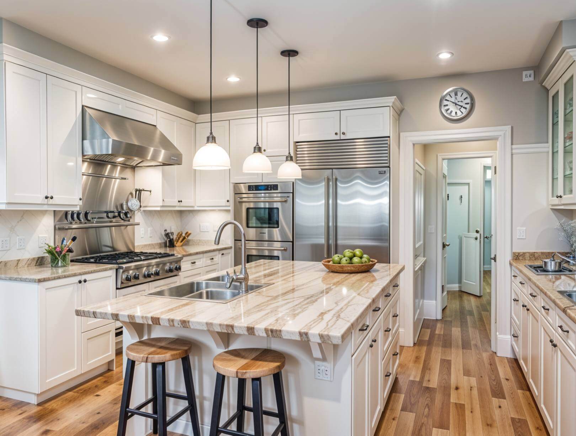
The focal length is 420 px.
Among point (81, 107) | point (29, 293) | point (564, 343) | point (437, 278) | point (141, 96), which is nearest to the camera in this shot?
point (564, 343)

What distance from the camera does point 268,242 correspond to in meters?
4.67

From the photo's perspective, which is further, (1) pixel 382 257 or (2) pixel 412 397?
(1) pixel 382 257

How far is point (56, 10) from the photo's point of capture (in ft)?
9.56

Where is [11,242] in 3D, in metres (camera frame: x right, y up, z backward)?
(-2.19, -0.19, -3.30)

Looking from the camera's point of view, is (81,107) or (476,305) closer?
(81,107)

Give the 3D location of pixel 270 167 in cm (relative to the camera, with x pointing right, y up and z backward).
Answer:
(-13, 37, -304)

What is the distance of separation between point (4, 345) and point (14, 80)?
1908 mm

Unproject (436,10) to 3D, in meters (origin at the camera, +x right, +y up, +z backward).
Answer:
(1.02, 1.44, -2.88)

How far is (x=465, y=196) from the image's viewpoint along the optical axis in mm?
7340

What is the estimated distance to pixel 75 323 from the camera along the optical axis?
317 cm

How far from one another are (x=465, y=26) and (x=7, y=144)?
3.46 m

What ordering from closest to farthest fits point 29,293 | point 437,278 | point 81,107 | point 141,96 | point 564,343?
point 564,343
point 29,293
point 81,107
point 141,96
point 437,278

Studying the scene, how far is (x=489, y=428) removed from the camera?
8.73ft

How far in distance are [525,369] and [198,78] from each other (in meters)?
4.00

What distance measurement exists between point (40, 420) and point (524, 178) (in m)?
4.39

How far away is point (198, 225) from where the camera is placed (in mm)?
5414

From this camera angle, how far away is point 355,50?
3.62m

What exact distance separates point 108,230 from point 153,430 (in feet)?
7.58

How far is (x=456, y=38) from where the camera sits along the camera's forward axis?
132 inches

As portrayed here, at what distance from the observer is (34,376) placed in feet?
9.57

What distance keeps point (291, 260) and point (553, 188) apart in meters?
2.56

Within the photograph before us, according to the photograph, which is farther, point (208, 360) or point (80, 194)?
point (80, 194)
